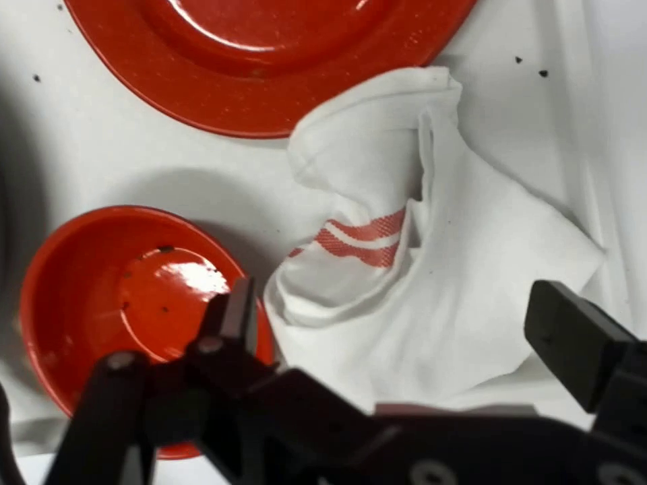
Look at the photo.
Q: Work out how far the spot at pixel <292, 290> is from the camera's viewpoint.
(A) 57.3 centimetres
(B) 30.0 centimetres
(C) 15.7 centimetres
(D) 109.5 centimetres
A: B
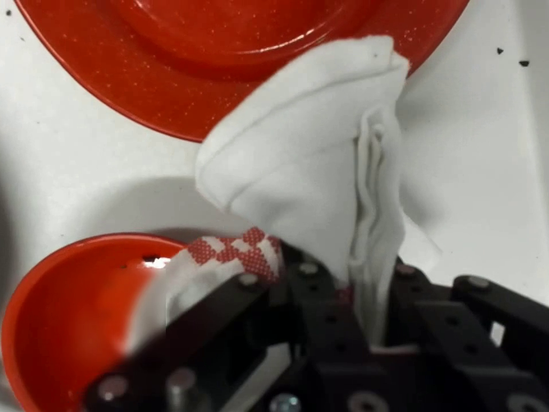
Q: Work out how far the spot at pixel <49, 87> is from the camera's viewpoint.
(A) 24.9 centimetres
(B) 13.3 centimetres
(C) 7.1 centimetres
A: A
